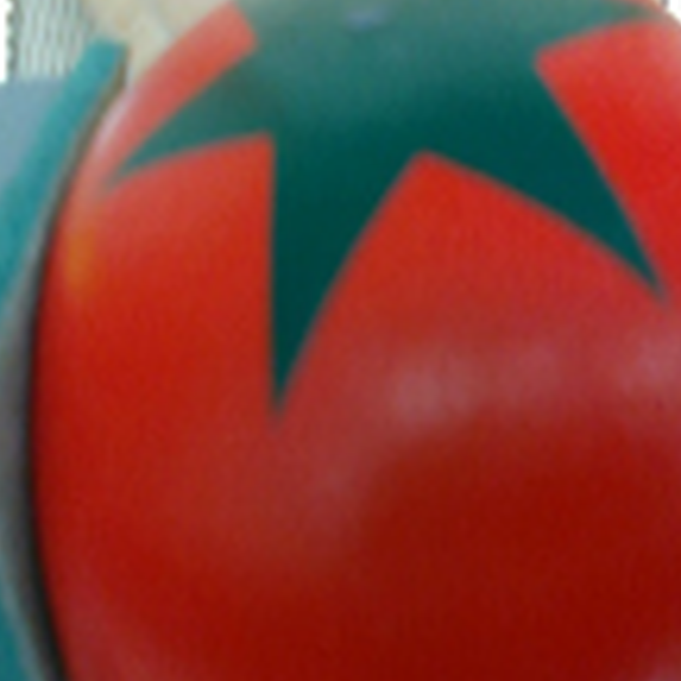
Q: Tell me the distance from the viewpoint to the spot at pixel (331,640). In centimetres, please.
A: 4.6 centimetres.
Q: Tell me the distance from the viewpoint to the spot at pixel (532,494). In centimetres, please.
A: 4.5 centimetres.
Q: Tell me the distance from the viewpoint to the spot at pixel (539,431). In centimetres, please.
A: 4.5 centimetres.
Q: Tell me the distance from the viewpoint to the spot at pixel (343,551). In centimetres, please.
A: 4.6 centimetres.
